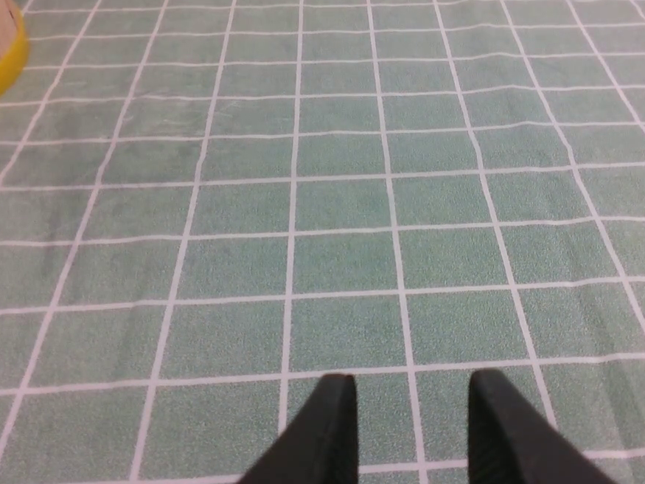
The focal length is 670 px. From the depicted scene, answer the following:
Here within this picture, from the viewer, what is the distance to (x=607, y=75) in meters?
0.397

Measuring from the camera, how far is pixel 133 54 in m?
0.443

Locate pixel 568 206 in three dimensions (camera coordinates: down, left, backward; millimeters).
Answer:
(-17, -118, -314)

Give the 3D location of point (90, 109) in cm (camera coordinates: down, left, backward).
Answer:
(-7.6, 13.2, -39.9)

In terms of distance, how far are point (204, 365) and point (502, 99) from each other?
0.768 feet

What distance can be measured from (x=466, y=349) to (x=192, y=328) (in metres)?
0.110

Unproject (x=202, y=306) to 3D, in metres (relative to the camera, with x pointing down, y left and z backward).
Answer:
(0.027, 0.050, -0.283)

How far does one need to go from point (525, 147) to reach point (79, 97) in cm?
25.8

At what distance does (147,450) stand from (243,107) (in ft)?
0.708

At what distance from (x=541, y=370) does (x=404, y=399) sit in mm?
54

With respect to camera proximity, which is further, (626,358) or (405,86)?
(405,86)

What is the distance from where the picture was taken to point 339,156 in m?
0.354

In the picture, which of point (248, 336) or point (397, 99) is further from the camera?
point (397, 99)

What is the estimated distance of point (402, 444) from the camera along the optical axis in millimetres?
231

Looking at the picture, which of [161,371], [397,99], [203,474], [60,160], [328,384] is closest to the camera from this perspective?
[328,384]

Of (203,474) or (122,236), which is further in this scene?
(122,236)

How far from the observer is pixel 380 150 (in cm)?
35.5

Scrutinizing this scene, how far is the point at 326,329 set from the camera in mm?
270

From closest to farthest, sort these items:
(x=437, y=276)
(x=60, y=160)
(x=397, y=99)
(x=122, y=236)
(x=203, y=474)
(x=203, y=474) → (x=437, y=276) → (x=122, y=236) → (x=60, y=160) → (x=397, y=99)

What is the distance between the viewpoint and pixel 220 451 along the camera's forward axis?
235 millimetres

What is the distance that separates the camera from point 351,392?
112 mm

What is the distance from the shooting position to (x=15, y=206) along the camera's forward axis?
33.8 centimetres

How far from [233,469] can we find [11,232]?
0.552 feet
